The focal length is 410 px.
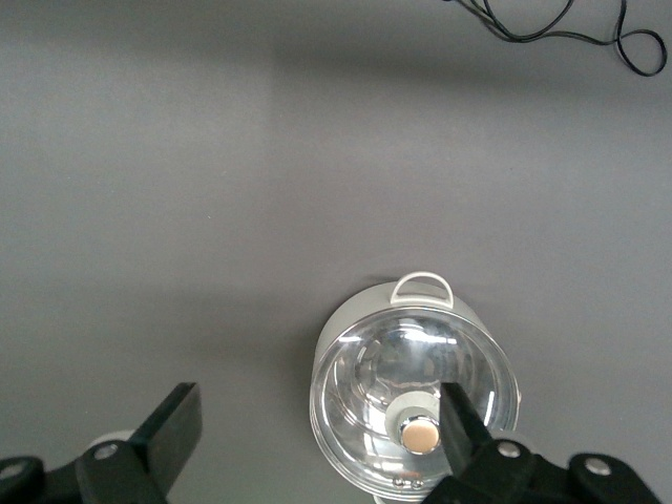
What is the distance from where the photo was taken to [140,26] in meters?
0.54

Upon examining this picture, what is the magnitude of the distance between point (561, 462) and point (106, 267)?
73.9 cm

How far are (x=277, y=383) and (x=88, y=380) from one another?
288 millimetres

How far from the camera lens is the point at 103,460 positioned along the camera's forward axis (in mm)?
103

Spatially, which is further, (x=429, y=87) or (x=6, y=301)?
(x=6, y=301)

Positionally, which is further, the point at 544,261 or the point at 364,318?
the point at 544,261

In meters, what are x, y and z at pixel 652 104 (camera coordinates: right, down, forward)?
(0.417, -0.198, 0.535)

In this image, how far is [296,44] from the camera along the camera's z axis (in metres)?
0.54

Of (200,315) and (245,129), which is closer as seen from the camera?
(245,129)

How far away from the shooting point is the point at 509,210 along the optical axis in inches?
22.05

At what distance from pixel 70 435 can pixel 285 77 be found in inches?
24.68

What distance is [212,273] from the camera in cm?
58.2

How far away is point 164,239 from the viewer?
22.69 inches

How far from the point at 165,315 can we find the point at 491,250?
1.571ft

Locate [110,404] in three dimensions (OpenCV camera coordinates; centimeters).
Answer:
(-34.9, 23.1, 61.6)

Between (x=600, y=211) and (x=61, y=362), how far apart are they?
0.81 meters

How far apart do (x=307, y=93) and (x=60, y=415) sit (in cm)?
60.8

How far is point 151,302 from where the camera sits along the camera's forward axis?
591 mm

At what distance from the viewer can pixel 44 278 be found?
0.59 metres

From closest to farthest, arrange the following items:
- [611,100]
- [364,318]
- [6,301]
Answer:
[364,318] → [611,100] → [6,301]

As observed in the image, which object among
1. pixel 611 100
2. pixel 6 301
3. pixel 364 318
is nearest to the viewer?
pixel 364 318

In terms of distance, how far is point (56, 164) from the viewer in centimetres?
56.5

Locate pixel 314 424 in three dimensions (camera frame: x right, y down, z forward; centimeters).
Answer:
(-2.8, 19.9, 47.1)
